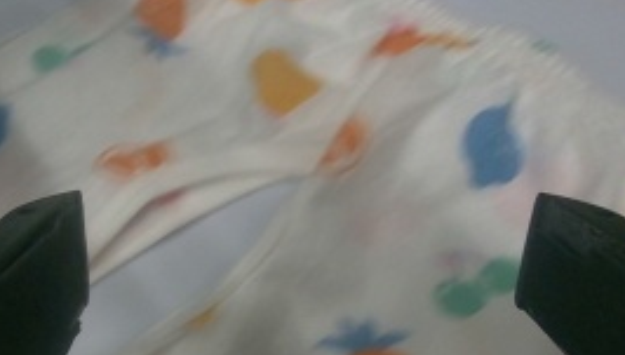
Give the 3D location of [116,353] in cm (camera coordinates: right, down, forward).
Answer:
(-6.1, 5.5, 15.2)

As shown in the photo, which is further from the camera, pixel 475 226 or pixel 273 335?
pixel 475 226

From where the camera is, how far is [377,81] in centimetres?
21.9

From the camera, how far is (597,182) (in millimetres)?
199

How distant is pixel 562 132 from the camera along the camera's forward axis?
21.1cm

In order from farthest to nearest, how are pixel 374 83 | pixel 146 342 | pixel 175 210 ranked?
pixel 374 83 → pixel 175 210 → pixel 146 342

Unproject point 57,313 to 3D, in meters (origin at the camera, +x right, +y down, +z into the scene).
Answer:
(-0.039, 0.021, 0.074)

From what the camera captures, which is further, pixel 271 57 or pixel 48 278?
pixel 271 57

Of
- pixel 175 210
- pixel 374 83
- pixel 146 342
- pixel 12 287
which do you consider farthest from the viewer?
pixel 374 83

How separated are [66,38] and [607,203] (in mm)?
230

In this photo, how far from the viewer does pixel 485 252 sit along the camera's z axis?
0.18 meters

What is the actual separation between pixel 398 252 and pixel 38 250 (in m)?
0.13

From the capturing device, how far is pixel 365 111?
0.21 metres

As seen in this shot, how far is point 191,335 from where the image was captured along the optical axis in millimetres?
153

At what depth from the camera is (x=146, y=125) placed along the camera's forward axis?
19.8 centimetres

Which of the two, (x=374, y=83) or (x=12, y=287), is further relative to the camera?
(x=374, y=83)

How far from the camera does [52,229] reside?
0.07 m

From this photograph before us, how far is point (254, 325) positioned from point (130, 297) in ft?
0.14

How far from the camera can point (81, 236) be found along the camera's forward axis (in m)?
0.08

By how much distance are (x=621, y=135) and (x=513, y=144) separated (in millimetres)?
43

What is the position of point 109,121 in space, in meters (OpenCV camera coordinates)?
(-0.082, -0.023, 0.199)

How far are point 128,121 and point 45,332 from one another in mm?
140

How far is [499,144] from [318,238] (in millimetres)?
81
